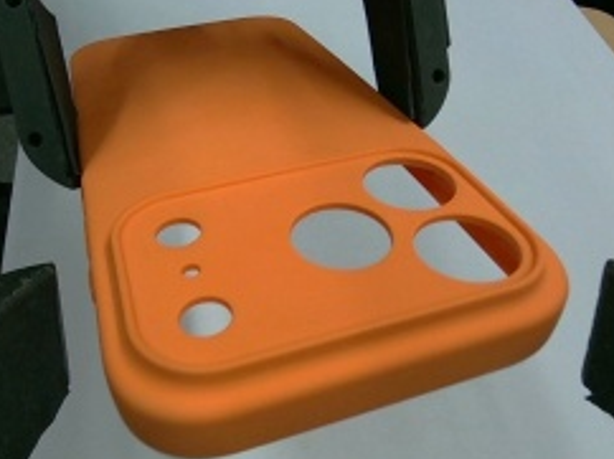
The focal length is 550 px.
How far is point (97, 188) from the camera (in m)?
0.096
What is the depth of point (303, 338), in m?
0.066
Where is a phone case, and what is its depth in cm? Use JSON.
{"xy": [310, 313], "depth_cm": 6.9}
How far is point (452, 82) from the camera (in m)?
0.414
